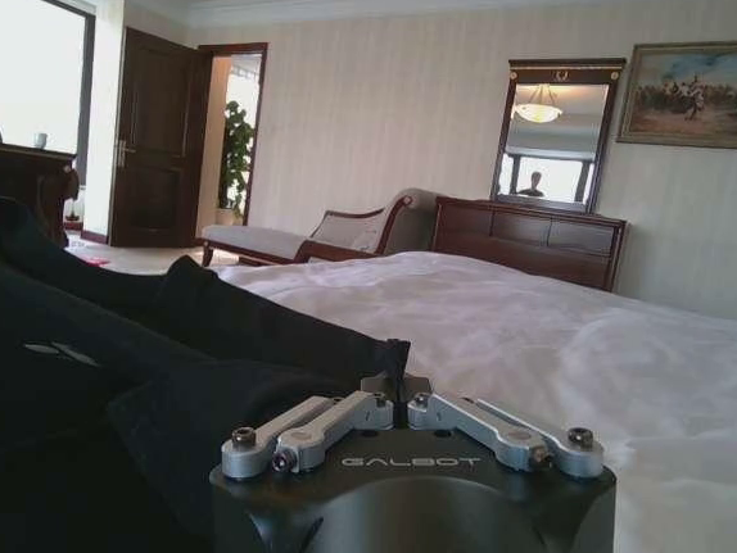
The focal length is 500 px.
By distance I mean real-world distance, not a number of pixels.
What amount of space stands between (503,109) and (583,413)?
11.164ft

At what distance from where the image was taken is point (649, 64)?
121.90 inches

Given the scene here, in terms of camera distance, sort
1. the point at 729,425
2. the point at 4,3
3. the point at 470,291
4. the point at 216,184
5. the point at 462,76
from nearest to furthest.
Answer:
1. the point at 729,425
2. the point at 470,291
3. the point at 462,76
4. the point at 4,3
5. the point at 216,184

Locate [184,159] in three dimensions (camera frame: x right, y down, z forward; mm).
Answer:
(-1889, -1200, 5131)

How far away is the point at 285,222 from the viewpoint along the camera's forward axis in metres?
4.65

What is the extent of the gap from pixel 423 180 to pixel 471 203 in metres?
0.78

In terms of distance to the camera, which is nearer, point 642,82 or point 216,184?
point 642,82

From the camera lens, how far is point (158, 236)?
5.05 meters

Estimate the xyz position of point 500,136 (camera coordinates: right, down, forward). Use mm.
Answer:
(940, -1000, 3569)

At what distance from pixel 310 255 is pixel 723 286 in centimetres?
253.0

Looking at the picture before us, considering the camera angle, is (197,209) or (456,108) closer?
(456,108)

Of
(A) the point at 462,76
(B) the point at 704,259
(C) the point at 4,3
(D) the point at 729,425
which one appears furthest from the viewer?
(C) the point at 4,3

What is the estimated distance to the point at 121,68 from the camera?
446.7 centimetres

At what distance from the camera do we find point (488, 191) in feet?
12.06

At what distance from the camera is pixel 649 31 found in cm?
309.8

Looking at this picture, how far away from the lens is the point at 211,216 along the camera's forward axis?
5.54 m

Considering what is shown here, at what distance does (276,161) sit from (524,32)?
2368 millimetres

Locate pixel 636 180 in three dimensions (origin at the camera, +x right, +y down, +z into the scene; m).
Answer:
(1.713, -0.617, 3.188)

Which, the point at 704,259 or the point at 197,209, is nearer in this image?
the point at 704,259

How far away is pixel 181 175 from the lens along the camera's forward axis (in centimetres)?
514.9

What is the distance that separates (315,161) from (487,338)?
396.0 centimetres

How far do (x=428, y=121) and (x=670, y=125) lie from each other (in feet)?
5.41

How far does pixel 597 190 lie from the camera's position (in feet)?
10.77
